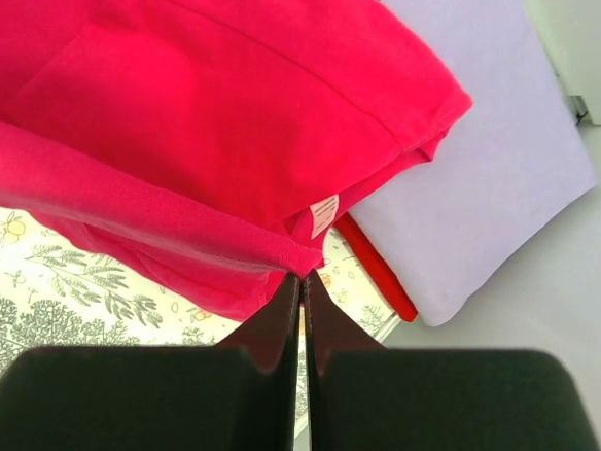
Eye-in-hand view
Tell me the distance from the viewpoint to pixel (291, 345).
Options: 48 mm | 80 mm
80 mm
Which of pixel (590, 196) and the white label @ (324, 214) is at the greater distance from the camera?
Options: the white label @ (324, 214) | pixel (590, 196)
pixel (590, 196)
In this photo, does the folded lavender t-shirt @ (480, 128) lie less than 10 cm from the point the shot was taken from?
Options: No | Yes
No
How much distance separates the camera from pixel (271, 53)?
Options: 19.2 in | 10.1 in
10.1 in
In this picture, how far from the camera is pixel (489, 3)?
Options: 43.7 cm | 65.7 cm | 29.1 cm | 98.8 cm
29.1 cm
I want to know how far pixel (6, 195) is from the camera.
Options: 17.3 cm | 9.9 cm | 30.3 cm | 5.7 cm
17.3 cm
